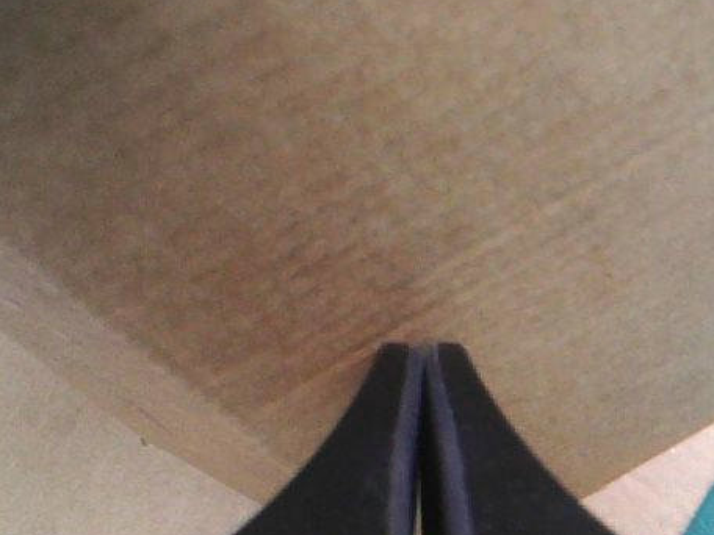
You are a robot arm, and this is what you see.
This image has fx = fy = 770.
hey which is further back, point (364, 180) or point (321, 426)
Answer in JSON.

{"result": "point (321, 426)"}

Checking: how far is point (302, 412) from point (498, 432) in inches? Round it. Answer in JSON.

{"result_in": 2}

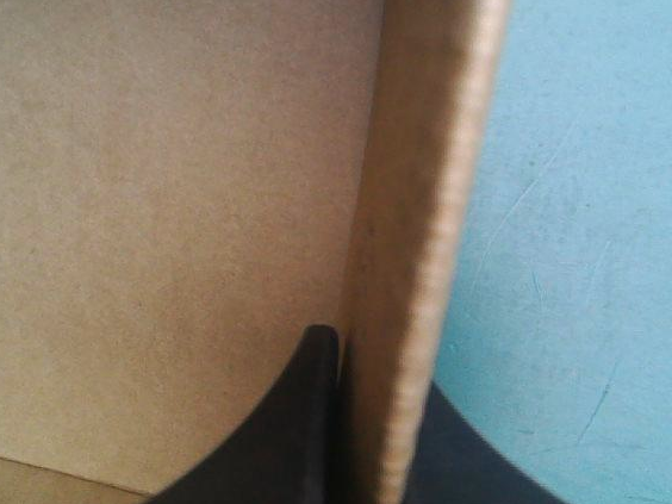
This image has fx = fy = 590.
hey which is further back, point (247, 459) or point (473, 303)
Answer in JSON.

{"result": "point (473, 303)"}

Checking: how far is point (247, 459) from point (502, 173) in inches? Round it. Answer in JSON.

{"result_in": 9}

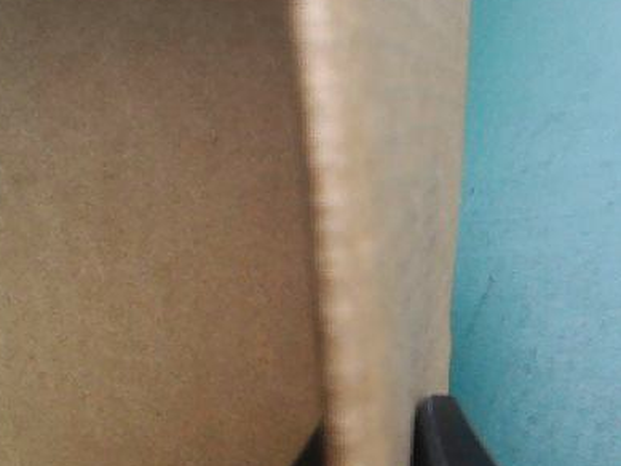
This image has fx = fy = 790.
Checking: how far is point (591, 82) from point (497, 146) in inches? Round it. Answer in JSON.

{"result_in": 2}

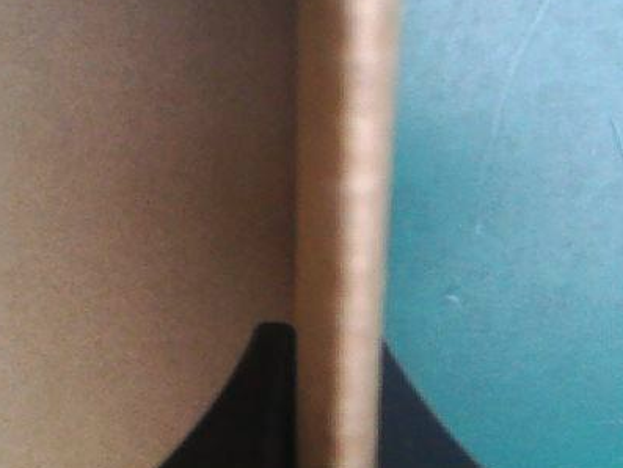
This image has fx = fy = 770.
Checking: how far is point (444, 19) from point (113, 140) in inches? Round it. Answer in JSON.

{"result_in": 3}

